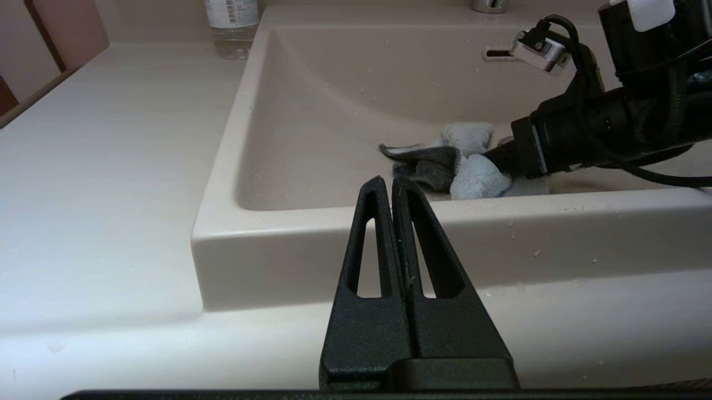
How far off is the spot at pixel column 464, row 67 from whoever took this picture (centimetres)?
46.6
Guess how far the tabletop @ column 99, row 167 is from the lens. (in centimetres)
29.6
Give me the range from the camera to the spot at pixel column 632, row 331. (in centimetres)
19.5
How far away does the spot at pixel column 287, row 346 sit from the point where this was shot (centimetres)?
18.2
What's the depth of the spot at pixel column 240, row 164 in this frame (centimetres)?
19.9
Under 9.4 centimeters from the camera, the spot at pixel column 118, row 303?
no
depth of the spot at pixel column 543, row 250
(in centimetres)
19.3
